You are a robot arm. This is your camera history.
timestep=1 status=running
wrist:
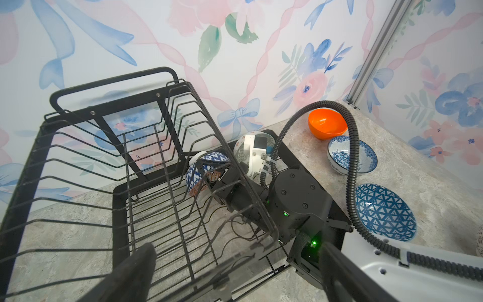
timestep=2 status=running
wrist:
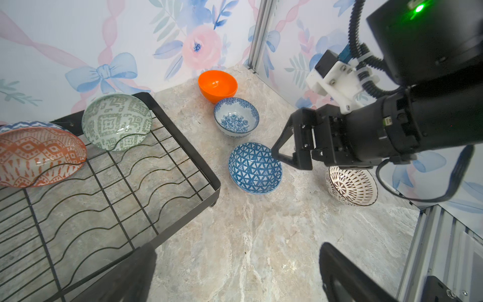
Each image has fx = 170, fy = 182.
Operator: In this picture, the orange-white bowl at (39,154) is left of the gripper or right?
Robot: Left
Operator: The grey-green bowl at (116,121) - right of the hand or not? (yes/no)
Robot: No
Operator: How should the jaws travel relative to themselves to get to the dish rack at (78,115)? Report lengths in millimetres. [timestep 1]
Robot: 226 millimetres left; 27 millimetres up; 183 millimetres forward
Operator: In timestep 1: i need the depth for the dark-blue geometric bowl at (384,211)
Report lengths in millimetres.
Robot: Around 380 millimetres
